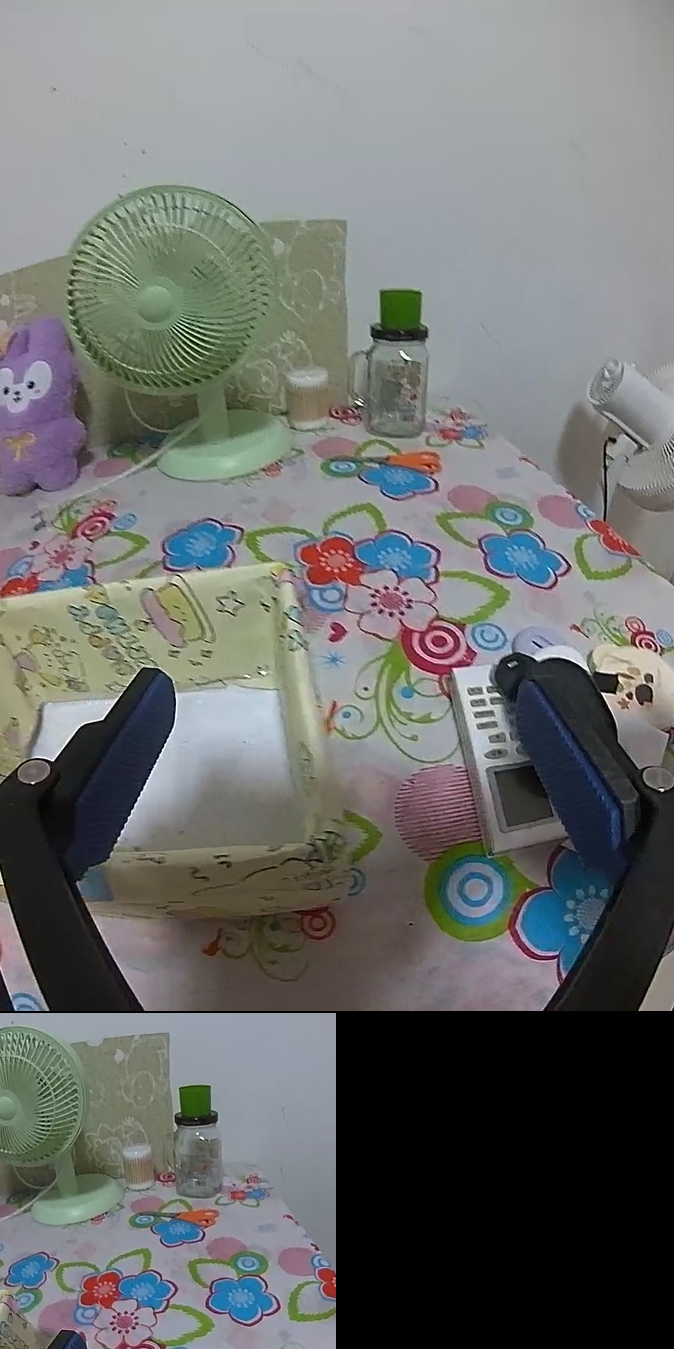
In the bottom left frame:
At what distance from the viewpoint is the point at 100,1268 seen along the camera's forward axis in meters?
0.460

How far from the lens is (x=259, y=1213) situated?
1.808ft

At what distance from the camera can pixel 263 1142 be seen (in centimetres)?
74.2

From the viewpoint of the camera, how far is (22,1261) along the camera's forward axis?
492 millimetres

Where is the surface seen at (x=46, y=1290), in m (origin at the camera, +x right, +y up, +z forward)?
(-0.157, -0.133, 0.425)

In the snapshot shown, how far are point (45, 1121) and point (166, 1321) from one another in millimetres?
309

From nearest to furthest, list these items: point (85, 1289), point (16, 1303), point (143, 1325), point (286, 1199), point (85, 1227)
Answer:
point (16, 1303)
point (143, 1325)
point (85, 1289)
point (85, 1227)
point (286, 1199)

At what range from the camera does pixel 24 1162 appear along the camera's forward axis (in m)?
0.535

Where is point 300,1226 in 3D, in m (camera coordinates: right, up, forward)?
(0.193, -0.065, 0.503)

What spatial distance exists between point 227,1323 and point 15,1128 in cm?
38.1

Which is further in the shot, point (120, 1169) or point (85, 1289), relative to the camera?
point (120, 1169)

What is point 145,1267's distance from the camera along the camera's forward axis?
0.451 m

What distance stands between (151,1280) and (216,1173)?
250 millimetres

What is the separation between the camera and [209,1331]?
336mm

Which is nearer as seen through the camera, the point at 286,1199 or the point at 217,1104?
the point at 217,1104

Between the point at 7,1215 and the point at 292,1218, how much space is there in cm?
50.6

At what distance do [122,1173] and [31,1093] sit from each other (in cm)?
32.6

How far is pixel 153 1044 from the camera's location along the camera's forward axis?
2.152 feet

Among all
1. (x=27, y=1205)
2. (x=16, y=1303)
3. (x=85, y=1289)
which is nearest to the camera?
(x=16, y=1303)

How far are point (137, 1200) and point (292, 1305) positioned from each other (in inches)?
13.78

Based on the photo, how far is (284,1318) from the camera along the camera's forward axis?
1.112ft

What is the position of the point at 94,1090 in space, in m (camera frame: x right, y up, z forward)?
(-0.146, 0.178, 0.682)

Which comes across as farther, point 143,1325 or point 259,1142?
point 259,1142
